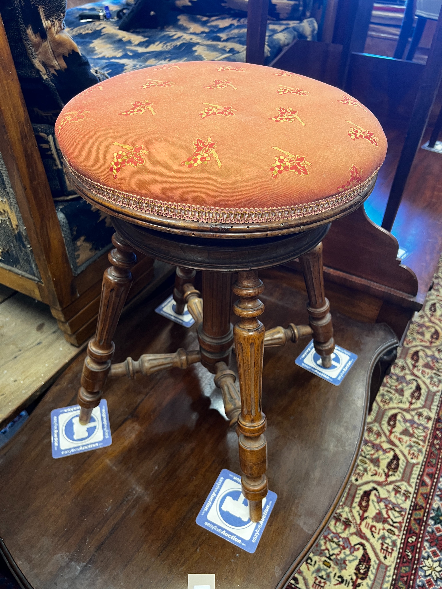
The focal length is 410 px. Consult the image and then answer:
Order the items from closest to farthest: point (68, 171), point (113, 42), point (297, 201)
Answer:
1. point (297, 201)
2. point (68, 171)
3. point (113, 42)

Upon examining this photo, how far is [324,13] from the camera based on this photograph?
1.88 meters

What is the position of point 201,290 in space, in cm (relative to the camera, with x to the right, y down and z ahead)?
(-6, -1, 132)

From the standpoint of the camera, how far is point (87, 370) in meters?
0.83

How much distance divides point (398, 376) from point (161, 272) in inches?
33.1

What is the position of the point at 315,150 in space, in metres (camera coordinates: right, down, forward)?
(0.12, -0.18, 0.51)

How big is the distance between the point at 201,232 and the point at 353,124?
0.29 metres

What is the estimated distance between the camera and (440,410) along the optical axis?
124cm

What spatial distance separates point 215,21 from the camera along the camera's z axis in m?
2.07

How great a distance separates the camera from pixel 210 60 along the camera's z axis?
1606mm

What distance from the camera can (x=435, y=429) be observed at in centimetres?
118

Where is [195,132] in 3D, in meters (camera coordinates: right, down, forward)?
(-0.03, -0.20, 0.51)

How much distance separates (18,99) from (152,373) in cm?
59

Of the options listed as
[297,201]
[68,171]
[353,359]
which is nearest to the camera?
[297,201]

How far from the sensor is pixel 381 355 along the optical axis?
44.1 inches

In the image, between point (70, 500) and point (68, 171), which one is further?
point (70, 500)

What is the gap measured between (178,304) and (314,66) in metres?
1.14

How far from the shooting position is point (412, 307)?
1074 millimetres

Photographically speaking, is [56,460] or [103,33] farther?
[103,33]

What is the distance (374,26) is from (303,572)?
4028 mm

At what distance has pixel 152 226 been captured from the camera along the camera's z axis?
490 mm

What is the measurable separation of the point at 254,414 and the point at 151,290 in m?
0.74

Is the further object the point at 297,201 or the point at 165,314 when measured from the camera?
the point at 165,314
